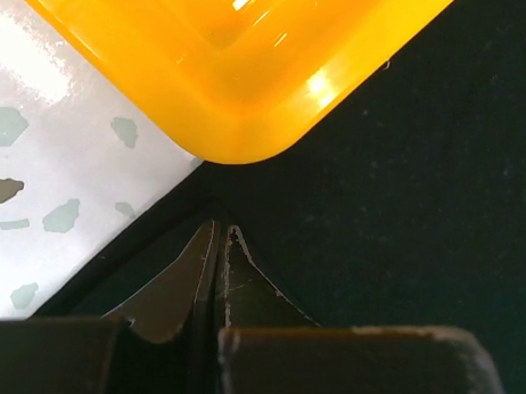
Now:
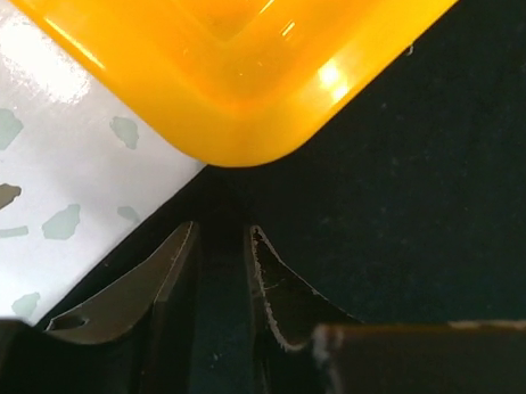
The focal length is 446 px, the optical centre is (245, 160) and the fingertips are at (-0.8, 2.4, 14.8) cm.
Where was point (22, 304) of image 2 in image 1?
[20, 294]
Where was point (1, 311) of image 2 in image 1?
[0, 302]
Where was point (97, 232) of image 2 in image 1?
[95, 226]
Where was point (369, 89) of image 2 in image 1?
[351, 98]
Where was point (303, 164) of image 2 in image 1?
[290, 164]
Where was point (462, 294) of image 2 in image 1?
[435, 289]
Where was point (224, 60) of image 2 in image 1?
[221, 67]
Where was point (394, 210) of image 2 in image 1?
[373, 209]
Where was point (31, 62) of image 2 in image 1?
[38, 64]
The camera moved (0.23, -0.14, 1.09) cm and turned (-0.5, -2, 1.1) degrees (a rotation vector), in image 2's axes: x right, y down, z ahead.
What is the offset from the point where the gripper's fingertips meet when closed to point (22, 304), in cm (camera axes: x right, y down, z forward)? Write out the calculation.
Match in image 1: (20, 294)
Lens distortion: small
Corrected for the turn = (20, 294) rotated by (0.5, 2, -1.1) degrees = (42, 292)
Parallax in x = 42 - 22 = 20 px
Pixels from centre = 42 - 245 = -203 px
Depth = (focal length * move right - pixels from centre * move ahead) / parallax = (446 * 0.23 - (-203) * 1.09) / 20 = (102.58 - (-221.27)) / 20 = 323.85 / 20 = 16.2 cm
Right of the camera = (x - centre x) * depth / focal length = (22 - 245) * 16.2 / 446 = -8.1 cm
Down from the camera = (y - centre y) * depth / focal length = (304 - 160) * 16.2 / 446 = 5.2 cm
Offset = (right, down, depth) - fingertips = (-8.1, 5.2, 16.2) - (-0.8, 2.4, 14.8) = (-7.3, 2.8, 1.4) cm
If I closed now, would that point be between the fingertips? no
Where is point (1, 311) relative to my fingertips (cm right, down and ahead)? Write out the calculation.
Match in image 1: (0, 302)
Lens distortion: small
Corrected for the turn = (0, 302) rotated by (0.5, 2, -1.1) degrees = (23, 300)
Parallax in x = 23 - 1 = 22 px
Pixels from centre = 23 - 245 = -222 px
Depth = (focal length * move right - pixels from centre * move ahead) / parallax = (446 * 0.23 - (-222) * 1.09) / 22 = (102.58 - (-241.98)) / 22 = 344.56 / 22 = 15.7 cm
Right of the camera = (x - centre x) * depth / focal length = (1 - 245) * 15.7 / 446 = -8.6 cm
Down from the camera = (y - centre y) * depth / focal length = (311 - 160) * 15.7 / 446 = 5.3 cm
Offset = (right, down, depth) - fingertips = (-8.6, 5.3, 15.7) - (-0.8, 2.4, 14.8) = (-7.8, 2.9, 0.9) cm
If I closed now, would that point be between the fingertips? no
